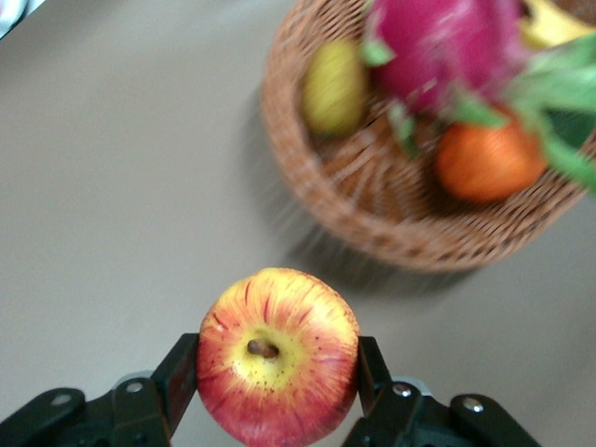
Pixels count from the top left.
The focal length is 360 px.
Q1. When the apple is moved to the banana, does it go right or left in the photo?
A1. right

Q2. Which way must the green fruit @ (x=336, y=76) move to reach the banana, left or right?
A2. right

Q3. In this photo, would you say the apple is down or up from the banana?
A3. down

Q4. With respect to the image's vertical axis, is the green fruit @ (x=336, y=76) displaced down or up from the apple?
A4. up

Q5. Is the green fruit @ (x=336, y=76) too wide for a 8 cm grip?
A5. no

